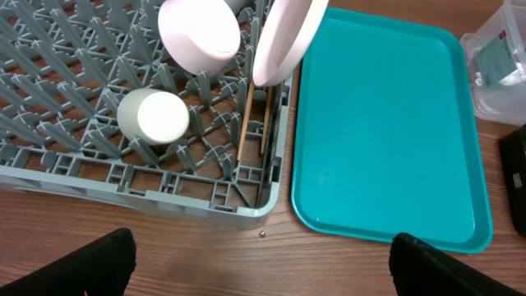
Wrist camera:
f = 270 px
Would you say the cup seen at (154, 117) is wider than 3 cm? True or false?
true
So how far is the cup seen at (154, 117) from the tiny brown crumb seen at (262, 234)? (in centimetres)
20.7 cm
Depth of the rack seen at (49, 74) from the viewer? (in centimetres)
41.0 cm
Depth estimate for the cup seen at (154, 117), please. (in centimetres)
29.0 cm
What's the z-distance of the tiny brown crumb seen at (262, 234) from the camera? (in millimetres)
366 mm
